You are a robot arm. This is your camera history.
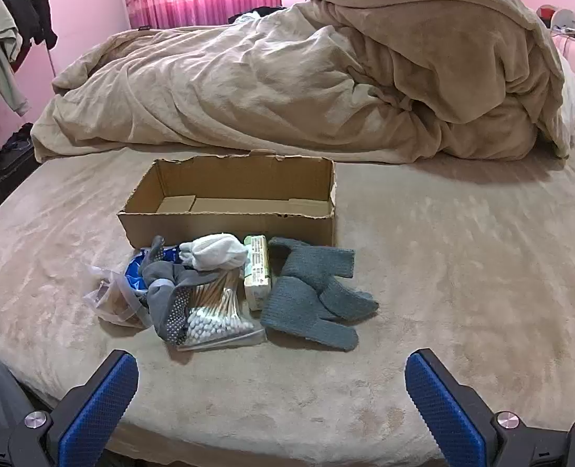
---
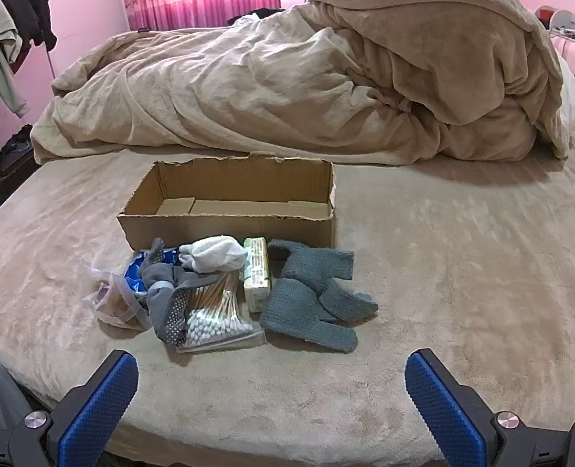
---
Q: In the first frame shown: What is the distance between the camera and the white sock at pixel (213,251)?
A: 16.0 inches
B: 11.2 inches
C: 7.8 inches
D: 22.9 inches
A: B
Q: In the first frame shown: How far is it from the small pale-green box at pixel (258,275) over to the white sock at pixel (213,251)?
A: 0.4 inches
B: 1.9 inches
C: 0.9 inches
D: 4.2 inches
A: B
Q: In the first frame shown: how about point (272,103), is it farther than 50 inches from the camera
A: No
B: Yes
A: A
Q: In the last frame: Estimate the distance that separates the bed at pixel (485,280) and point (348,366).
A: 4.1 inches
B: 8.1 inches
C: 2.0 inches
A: B
